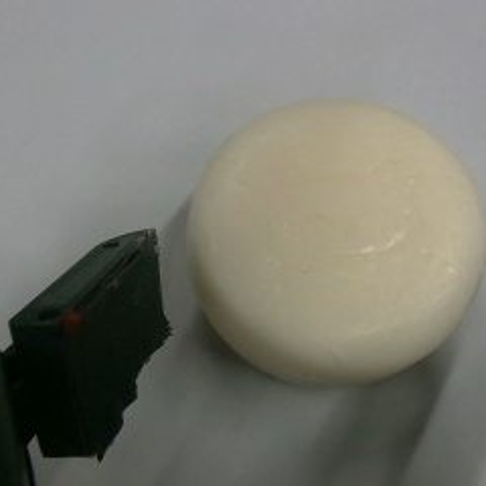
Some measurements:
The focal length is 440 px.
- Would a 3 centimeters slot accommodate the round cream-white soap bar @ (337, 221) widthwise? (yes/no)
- no
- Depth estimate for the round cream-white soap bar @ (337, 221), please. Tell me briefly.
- From the viewpoint of this photo, the round cream-white soap bar @ (337, 221) is 9.3 centimeters away.
